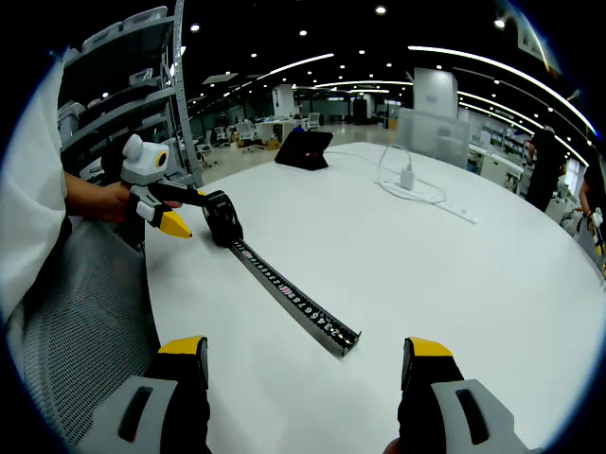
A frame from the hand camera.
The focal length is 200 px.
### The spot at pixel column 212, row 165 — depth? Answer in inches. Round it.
129

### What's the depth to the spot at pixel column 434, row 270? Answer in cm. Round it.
25

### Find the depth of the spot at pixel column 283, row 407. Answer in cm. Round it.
13

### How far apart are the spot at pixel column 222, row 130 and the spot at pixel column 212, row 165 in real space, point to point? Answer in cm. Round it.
188

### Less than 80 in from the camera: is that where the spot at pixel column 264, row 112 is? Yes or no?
No

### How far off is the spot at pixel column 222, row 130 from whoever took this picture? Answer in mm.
4358

